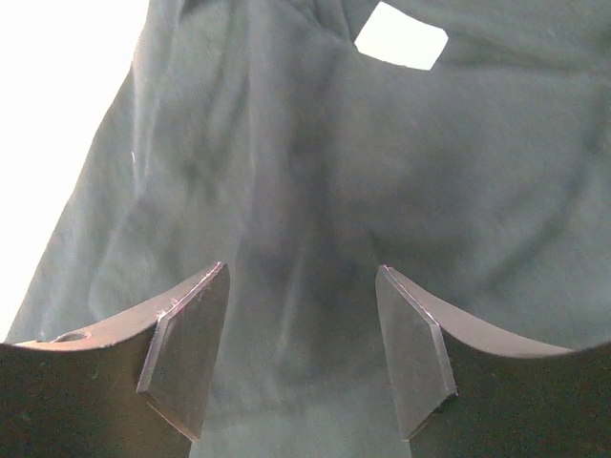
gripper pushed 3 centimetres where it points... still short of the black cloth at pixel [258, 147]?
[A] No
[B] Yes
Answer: B
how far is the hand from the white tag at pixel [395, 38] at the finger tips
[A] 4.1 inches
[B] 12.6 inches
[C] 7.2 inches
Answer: A
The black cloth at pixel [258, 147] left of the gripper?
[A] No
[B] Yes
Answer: B
